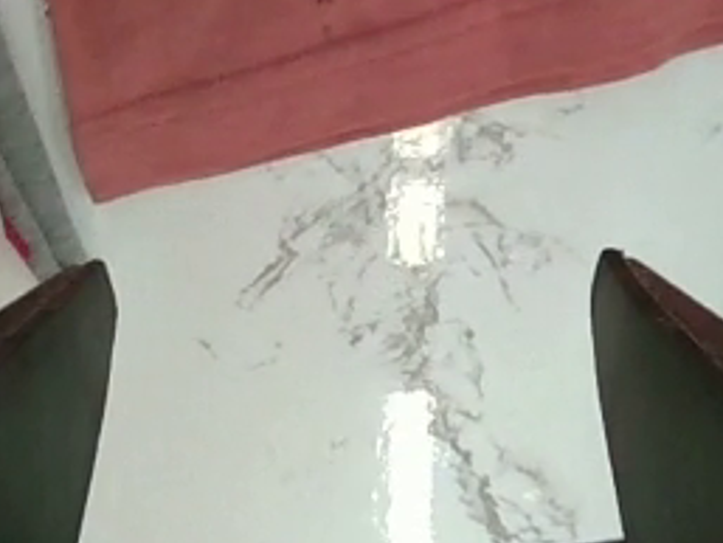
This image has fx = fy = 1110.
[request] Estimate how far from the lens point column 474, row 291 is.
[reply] Around 26.8 centimetres
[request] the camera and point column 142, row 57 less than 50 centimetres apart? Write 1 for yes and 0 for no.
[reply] 1
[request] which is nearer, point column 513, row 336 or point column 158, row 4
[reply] Point column 158, row 4
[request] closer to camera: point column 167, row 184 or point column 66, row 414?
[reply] Point column 66, row 414
